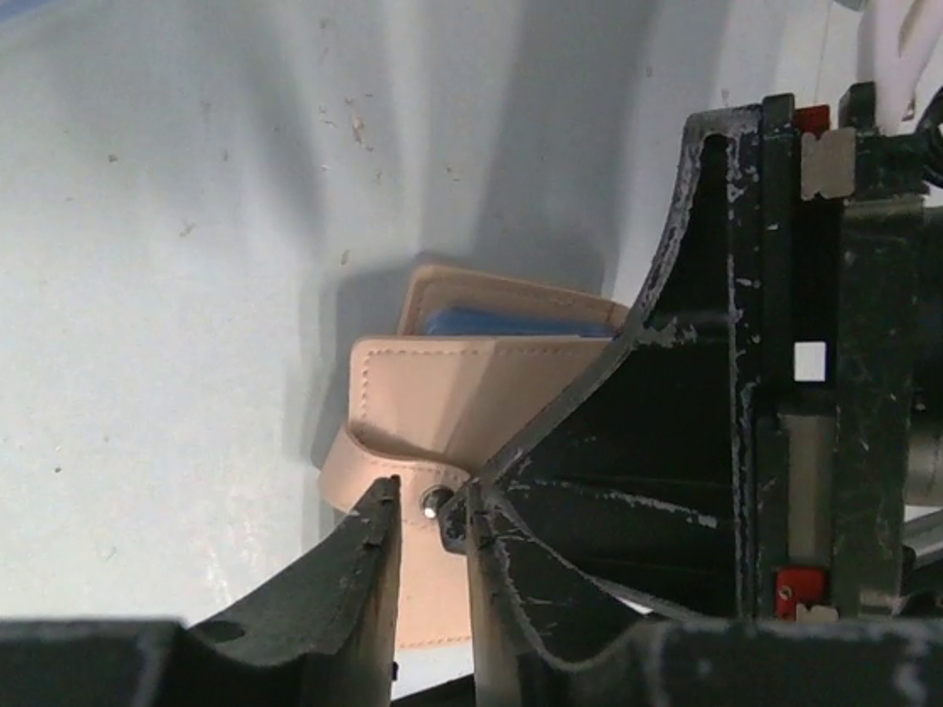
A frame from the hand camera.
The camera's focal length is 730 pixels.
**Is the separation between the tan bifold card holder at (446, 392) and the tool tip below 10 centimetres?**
Yes

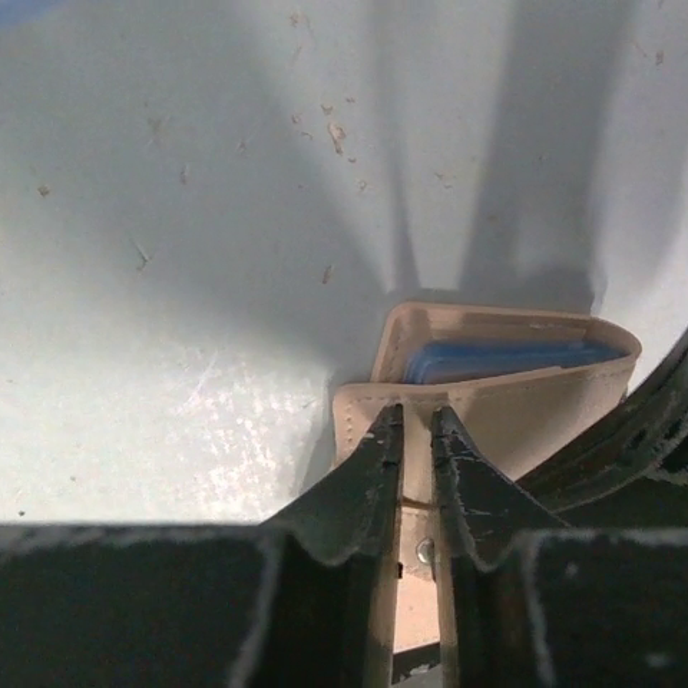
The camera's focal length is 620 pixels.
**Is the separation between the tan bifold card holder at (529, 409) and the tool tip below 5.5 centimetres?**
Yes

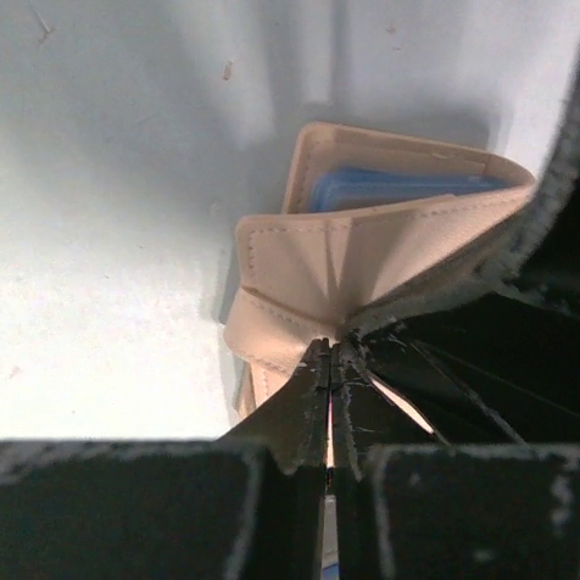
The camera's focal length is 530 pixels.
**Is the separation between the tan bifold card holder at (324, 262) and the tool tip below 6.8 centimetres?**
Yes

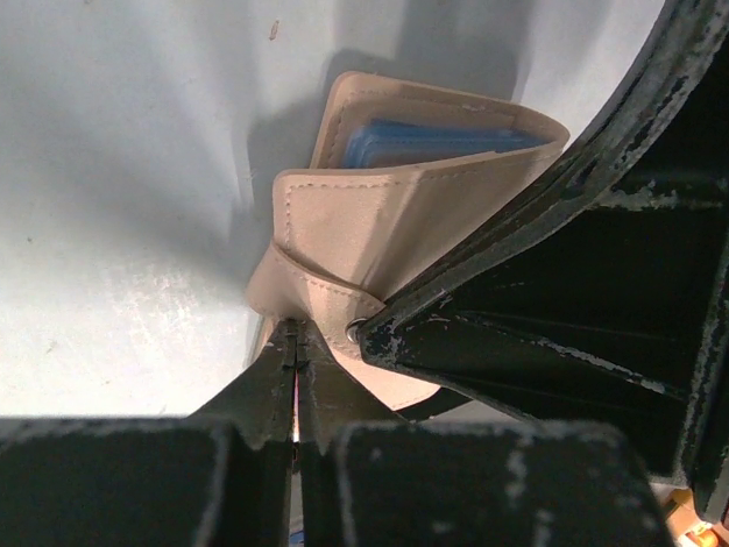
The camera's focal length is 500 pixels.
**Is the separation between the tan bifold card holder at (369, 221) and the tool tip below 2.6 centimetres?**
No

